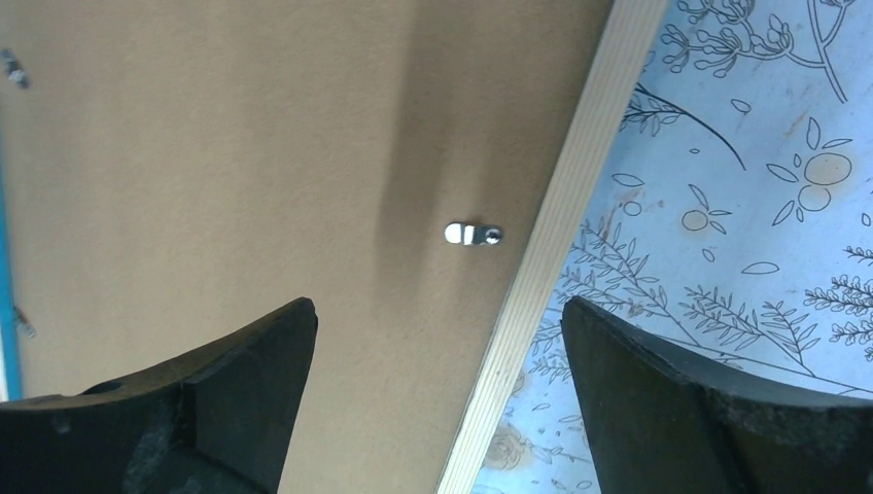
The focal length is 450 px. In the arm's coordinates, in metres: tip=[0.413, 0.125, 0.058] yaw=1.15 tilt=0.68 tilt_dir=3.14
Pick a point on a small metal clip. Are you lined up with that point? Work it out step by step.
Small metal clip: pixel (464, 234)
Going straight down, the gripper lands at: (470, 270)
Error right in the picture ≈ -0.002 m
Error up in the picture ≈ 0.017 m
Picture right, in the arm's axes = (cos(yaw), sin(yaw)) = (cos(1.15), sin(1.15)) = (0.408, 0.913)
Picture up, in the arm's axes = (-sin(yaw), cos(yaw)) = (-0.913, 0.408)
Move = error right · picture right + error up · picture up = -0.002 · (0.408, 0.913) + 0.017 · (-0.913, 0.408) = (-0.016, 0.005) m
Target = tip + move = (0.413, 0.125) + (-0.016, 0.005) = (0.397, 0.130) m
Distance to move = √((-0.016)² + 0.005²) = 0.017 m
Lined up (within 0.02 m)? 0.017 < 0.02, so yes
